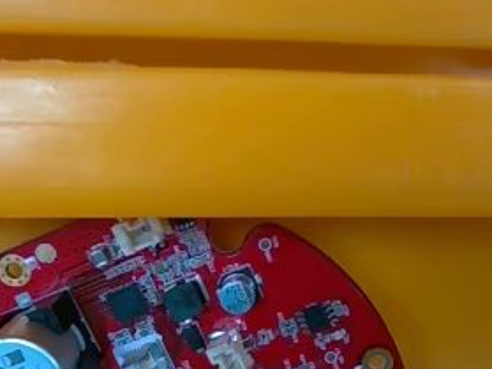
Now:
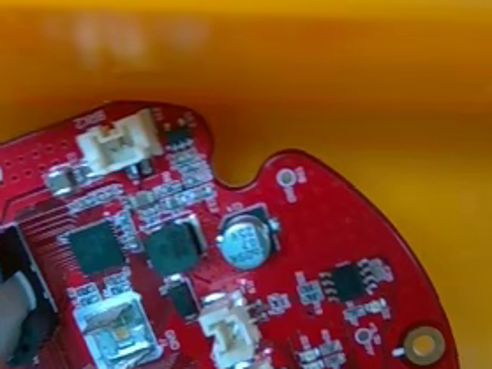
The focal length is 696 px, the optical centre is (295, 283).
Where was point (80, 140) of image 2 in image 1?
[112, 229]
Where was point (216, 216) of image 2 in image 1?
[214, 275]
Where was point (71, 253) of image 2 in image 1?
[109, 307]
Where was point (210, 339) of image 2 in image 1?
[215, 367]
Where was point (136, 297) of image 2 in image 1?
[159, 337]
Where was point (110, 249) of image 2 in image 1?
[137, 303]
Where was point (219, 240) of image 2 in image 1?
[218, 293]
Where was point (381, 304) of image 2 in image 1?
[342, 333]
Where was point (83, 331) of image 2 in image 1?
[121, 364]
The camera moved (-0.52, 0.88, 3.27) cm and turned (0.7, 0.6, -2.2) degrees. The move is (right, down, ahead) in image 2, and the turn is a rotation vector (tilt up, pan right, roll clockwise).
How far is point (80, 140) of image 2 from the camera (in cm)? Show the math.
Match in image 1: (112, 229)
Lens distortion: small
With the camera's turn undone = (112, 229) rotated by (-0.7, -0.6, 2.2) degrees = (106, 230)
Shift in y = 230 - 140 = 90 px
Pixels from centre = 230 - 283 = -53 px
Depth = (focal length · move down - pixels from centre · move ahead) / shift = (696 · 0.88 - (-53) · 3.27) / 90 = (612.48 - (-173.31)) / 90 = 785.79 / 90 = 8.7 cm
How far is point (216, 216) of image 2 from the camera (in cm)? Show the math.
Match in image 1: (214, 275)
Lens distortion: small
With the camera's turn undone = (214, 275) rotated by (-0.7, -0.6, 2.2) degrees = (207, 280)
Shift in y = 280 - 216 = 64 px
Pixels from centre = 280 - 283 = -3 px
Depth = (focal length · move down - pixels from centre · move ahead) / shift = (696 · 0.88 - (-3) · 3.27) / 64 = (612.48 - (-9.81)) / 64 = 622.29 / 64 = 9.7 cm
